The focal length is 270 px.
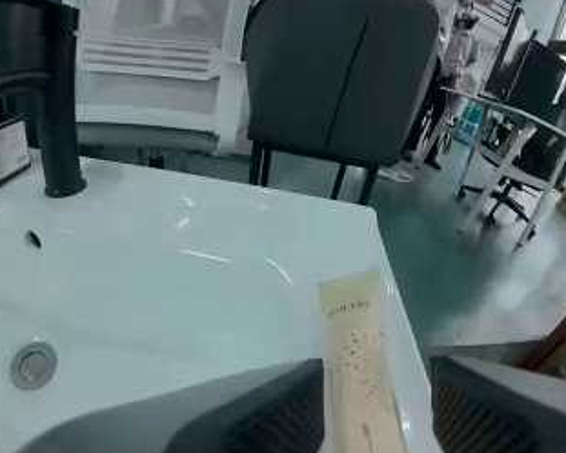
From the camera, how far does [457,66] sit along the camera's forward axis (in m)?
1.538

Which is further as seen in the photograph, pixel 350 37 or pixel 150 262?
pixel 350 37

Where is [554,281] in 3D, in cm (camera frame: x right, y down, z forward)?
(143.0, 32.6, 99.6)

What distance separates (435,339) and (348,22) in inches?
34.44

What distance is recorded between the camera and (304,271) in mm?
231

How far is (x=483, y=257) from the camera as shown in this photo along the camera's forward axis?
1107mm

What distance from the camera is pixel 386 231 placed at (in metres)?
1.174

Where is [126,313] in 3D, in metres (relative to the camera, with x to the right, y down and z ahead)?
(-0.106, 0.056, 0.179)

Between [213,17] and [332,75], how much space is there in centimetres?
29.0

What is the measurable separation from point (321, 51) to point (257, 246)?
1.385 ft

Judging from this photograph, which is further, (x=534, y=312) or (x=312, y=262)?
(x=534, y=312)

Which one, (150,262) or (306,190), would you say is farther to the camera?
(306,190)

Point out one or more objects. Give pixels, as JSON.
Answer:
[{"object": "black faucet", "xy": [57, 93]}, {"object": "packet", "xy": [372, 346]}]

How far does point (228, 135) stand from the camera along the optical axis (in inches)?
24.75

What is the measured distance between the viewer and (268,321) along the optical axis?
19.2cm

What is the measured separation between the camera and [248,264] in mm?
231

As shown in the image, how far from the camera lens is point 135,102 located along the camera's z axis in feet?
1.976

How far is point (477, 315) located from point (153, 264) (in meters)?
1.035
